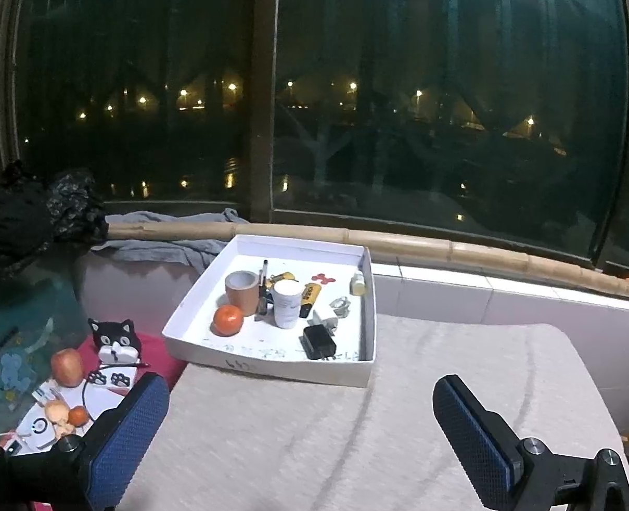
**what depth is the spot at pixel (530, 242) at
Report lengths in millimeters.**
648

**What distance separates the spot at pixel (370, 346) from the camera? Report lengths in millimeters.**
373

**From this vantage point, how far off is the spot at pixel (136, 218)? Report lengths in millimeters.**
692

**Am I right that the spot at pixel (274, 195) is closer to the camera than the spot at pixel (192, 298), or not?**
No.

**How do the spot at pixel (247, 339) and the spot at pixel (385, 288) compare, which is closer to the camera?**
spot at pixel (247, 339)

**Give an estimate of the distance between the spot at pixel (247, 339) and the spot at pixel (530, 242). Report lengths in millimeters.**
673

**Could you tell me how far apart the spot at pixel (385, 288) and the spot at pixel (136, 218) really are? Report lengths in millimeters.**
594

